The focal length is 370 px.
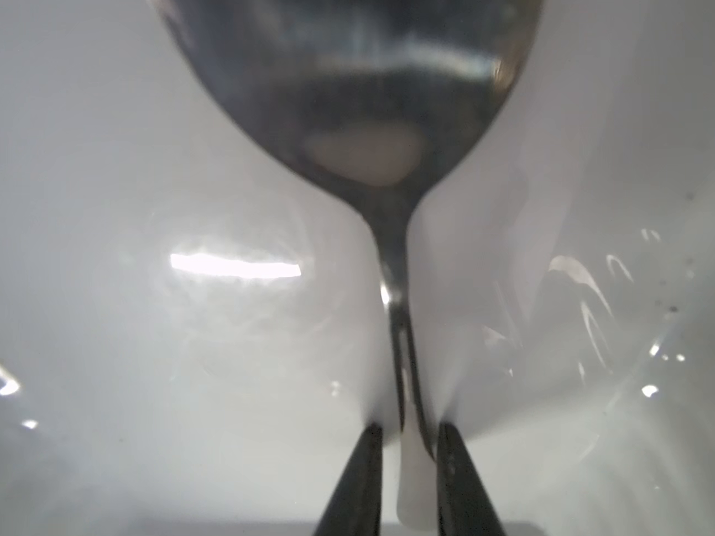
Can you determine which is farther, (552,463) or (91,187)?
(552,463)

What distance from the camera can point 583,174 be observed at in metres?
0.051

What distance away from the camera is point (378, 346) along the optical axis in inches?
3.09

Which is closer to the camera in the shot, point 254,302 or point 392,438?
point 254,302

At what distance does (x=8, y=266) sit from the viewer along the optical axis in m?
0.068

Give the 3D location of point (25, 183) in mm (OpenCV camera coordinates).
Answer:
(-44, -11, 56)

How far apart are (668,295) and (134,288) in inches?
3.73

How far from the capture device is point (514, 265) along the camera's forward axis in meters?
0.064

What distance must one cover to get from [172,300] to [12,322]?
0.030 metres

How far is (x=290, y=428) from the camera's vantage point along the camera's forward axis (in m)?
0.097

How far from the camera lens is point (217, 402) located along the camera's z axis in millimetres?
91

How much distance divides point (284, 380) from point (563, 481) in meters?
0.087

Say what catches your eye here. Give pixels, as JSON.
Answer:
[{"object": "spoon", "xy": [342, 61]}]

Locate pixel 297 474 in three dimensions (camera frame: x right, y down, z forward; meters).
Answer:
(-0.016, 0.054, 0.112)

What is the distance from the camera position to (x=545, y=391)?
0.272 feet

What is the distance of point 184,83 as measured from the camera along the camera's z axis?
48 mm

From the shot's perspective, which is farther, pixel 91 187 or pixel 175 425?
pixel 175 425
